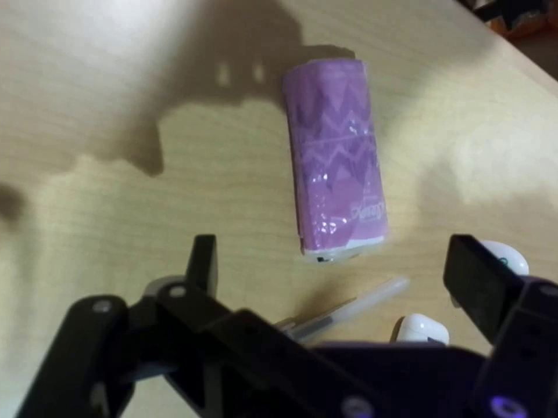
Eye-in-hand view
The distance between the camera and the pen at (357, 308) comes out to 28.4 centimetres.
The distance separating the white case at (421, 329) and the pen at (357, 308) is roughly 5.3 centimetres.
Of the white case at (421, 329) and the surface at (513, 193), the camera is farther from the surface at (513, 193).
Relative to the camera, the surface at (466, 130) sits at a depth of 35.1 centimetres.
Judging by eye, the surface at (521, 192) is 40.1 centimetres from the camera.
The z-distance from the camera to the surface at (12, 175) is 17.3 centimetres.
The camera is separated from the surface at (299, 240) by 25.9 centimetres.
